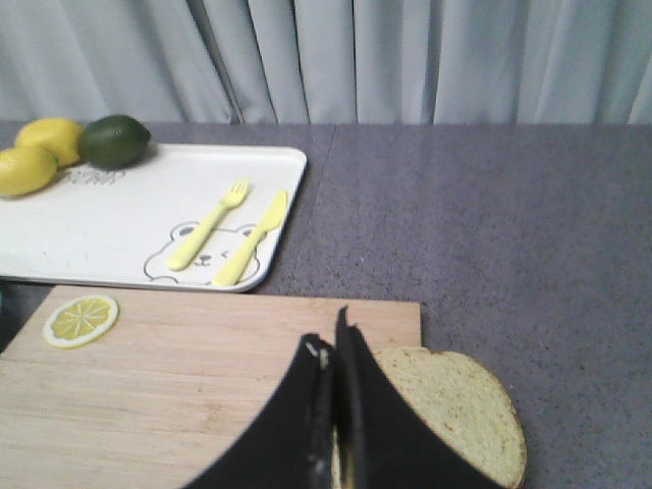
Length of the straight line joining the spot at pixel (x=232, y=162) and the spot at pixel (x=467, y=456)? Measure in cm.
46.5 cm.

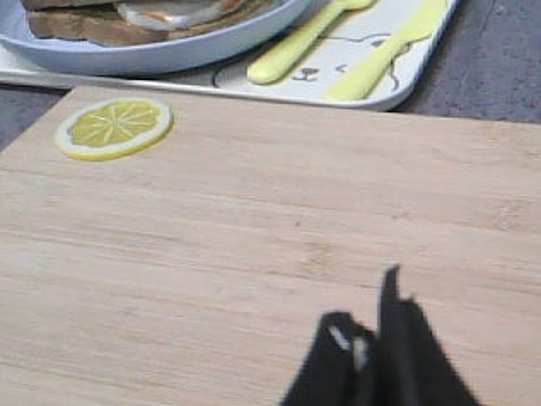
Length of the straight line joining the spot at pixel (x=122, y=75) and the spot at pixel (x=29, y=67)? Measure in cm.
7.9 cm.

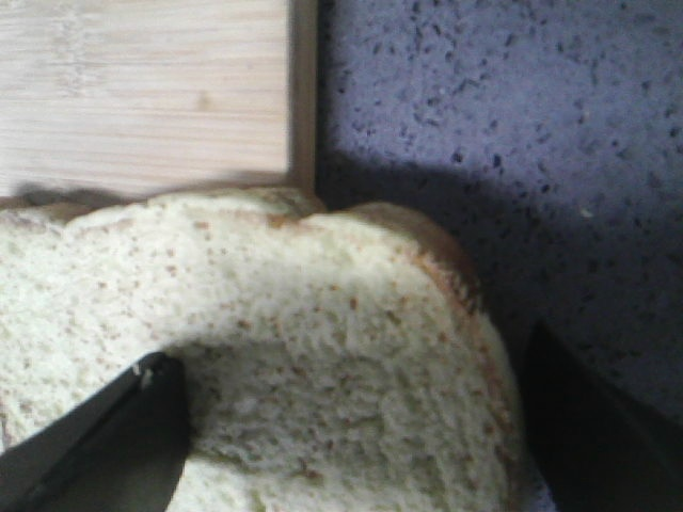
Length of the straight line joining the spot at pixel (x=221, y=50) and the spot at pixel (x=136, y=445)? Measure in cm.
8.9 cm.

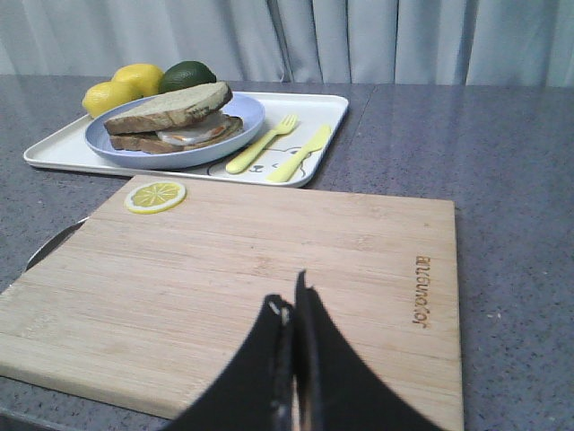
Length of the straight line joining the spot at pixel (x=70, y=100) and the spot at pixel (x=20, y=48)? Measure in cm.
25.6 cm.

